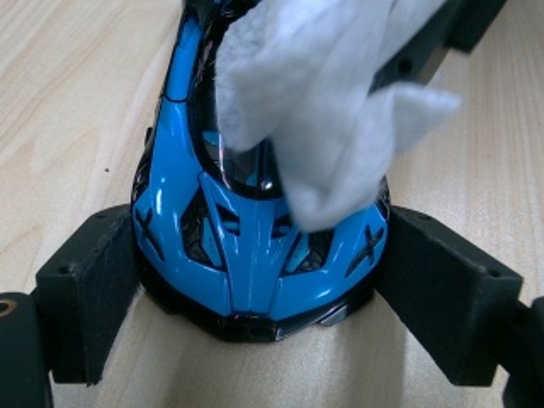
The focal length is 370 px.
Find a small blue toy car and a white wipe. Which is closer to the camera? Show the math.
Small blue toy car: pixel (257, 277), depth: about 7.7 cm
White wipe: pixel (305, 50), depth: about 5.5 cm
Compare the depths: 5.5 < 7.7
Answer: white wipe
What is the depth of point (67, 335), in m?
0.06
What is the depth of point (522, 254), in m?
0.11
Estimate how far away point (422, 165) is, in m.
0.12
